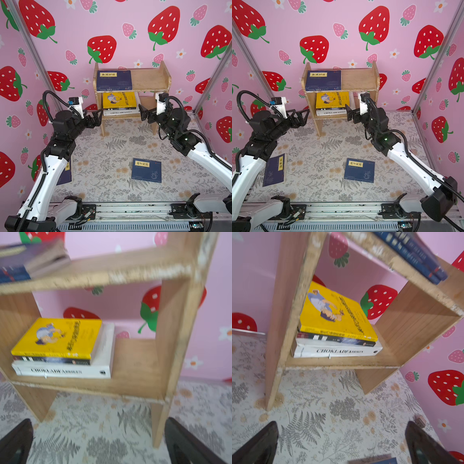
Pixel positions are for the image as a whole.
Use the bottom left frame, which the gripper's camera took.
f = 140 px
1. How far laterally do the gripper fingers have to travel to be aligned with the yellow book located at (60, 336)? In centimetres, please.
9.9 centimetres to the left
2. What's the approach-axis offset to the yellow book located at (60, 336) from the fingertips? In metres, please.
0.278 metres
